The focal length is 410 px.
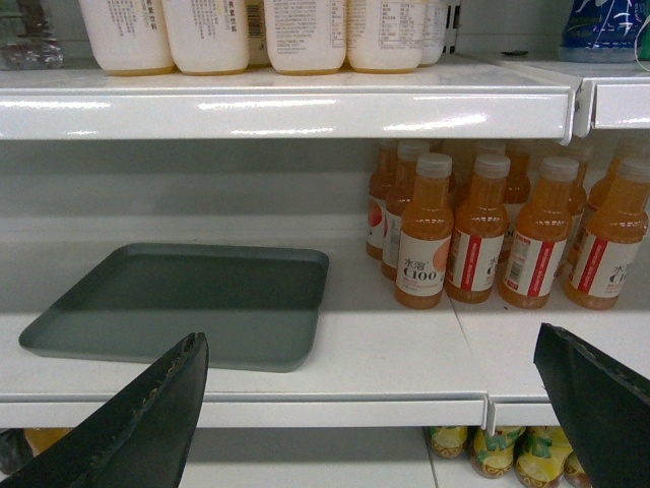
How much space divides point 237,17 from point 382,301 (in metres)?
0.37

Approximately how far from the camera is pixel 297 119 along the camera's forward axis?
0.926ft

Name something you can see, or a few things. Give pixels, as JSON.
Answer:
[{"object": "tray", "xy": [184, 300]}]

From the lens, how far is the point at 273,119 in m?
0.28

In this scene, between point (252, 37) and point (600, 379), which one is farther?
point (252, 37)

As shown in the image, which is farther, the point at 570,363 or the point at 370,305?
the point at 370,305

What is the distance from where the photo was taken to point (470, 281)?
52.8 centimetres

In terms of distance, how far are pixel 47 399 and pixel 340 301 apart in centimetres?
34.4

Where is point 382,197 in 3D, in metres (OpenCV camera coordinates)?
(0.071, -0.079, 0.594)

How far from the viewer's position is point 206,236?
70.5 centimetres

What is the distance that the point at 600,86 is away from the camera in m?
0.28

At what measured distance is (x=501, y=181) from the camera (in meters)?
0.48

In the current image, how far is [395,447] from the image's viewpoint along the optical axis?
0.66 meters

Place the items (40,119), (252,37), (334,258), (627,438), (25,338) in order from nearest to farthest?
(627,438) → (40,119) → (252,37) → (25,338) → (334,258)

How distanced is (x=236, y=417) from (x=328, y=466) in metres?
0.30

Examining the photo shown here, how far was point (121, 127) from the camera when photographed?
0.890 ft

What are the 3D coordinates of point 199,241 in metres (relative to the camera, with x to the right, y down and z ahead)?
(-0.228, -0.018, 0.698)

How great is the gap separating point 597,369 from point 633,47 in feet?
1.46
